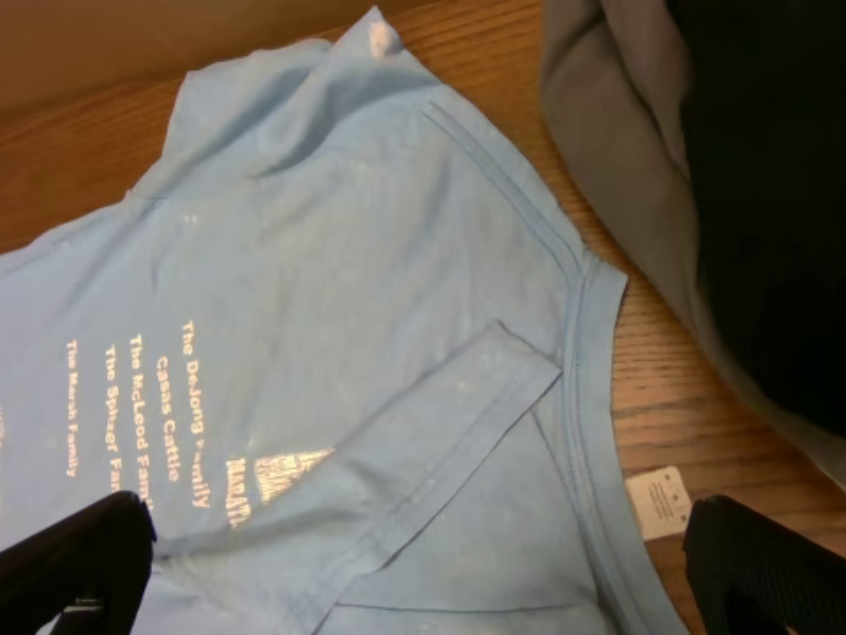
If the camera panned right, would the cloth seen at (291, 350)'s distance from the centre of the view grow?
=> Yes
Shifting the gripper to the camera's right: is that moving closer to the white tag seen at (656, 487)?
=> Yes
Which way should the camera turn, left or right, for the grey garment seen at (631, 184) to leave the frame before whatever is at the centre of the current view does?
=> Left
